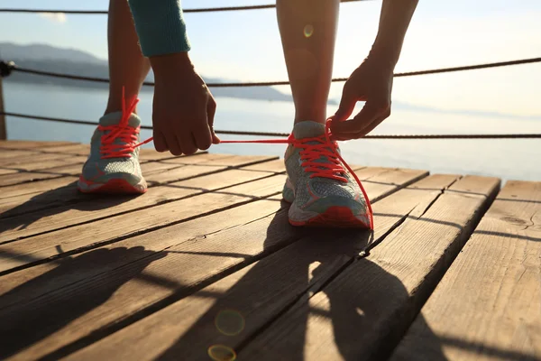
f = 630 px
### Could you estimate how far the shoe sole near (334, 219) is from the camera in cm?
74.8 cm.

